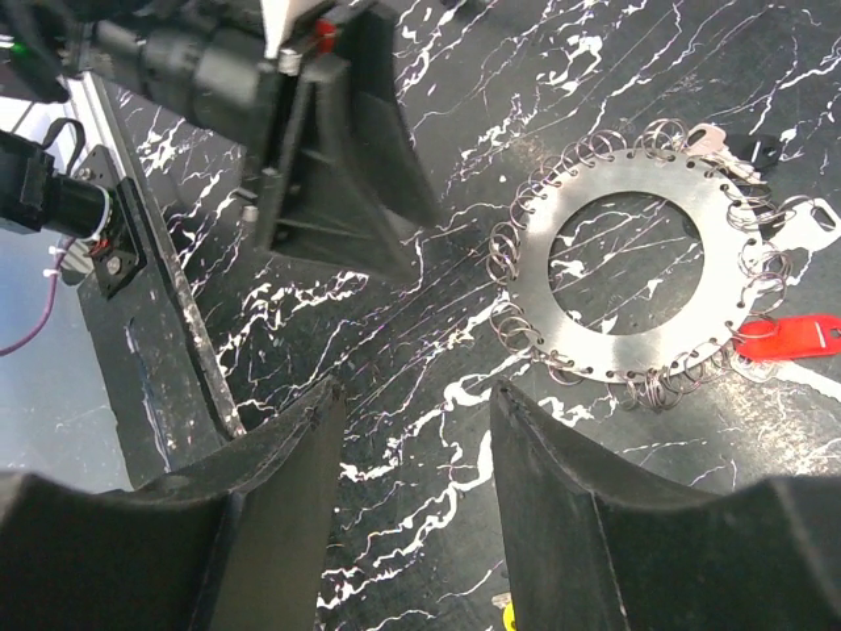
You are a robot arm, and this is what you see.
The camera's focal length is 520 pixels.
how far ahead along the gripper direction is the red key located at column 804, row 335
Projected onto the approach axis, the distance from the fingertips to the red key located at column 804, row 335 comes to 0.078 m.
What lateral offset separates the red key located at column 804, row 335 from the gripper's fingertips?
Taken left-right from the claw, the red key located at column 804, row 335 is located 0.193 m to the right.
